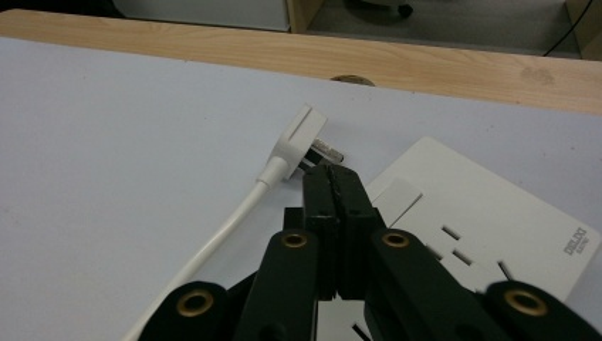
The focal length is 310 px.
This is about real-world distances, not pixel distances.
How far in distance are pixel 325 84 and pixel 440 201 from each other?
5.39 inches

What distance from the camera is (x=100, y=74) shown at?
28.4 centimetres

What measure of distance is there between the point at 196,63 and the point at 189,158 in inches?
4.56

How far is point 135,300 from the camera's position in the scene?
152mm

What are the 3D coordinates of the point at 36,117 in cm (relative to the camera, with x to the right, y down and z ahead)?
(-21.9, -4.4, 25.4)

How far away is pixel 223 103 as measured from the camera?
9.46 inches

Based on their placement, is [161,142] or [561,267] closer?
[561,267]

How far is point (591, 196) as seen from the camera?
0.162 m

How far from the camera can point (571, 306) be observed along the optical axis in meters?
0.132

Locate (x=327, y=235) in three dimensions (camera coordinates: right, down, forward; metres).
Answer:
(0.007, 0.016, 0.076)

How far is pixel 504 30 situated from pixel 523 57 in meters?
1.409

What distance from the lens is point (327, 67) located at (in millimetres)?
293

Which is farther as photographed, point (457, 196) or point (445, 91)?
point (445, 91)

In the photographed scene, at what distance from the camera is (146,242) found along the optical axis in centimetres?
17.1

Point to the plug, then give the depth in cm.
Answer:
[298,139], 16.3 cm

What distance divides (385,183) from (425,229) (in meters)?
0.028

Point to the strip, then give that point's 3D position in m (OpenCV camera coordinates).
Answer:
(482, 228), at (0.077, 0.025, 0.131)

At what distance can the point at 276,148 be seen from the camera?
0.543ft

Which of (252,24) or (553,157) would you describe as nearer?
(553,157)
